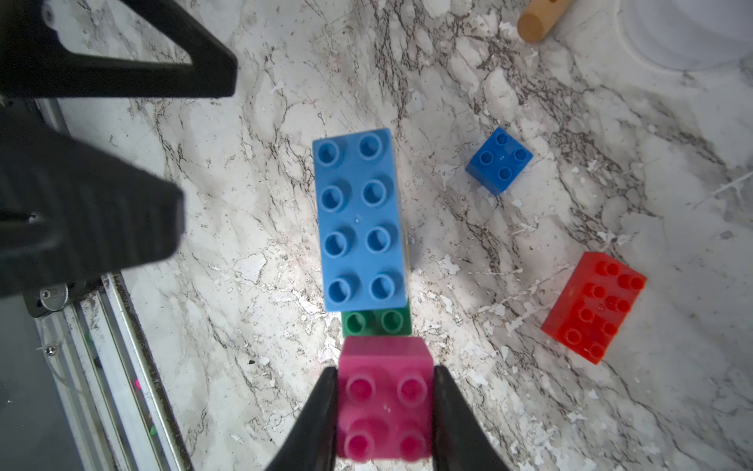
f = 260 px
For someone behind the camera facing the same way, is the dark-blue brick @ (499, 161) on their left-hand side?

no

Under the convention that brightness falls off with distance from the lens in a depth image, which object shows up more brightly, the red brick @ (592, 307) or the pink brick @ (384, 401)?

the pink brick

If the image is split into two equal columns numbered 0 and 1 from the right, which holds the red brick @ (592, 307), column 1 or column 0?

column 0

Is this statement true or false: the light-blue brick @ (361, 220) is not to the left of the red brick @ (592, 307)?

false

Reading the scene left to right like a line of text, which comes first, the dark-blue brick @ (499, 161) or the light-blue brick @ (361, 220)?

the light-blue brick

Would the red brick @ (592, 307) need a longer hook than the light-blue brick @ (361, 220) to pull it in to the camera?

yes

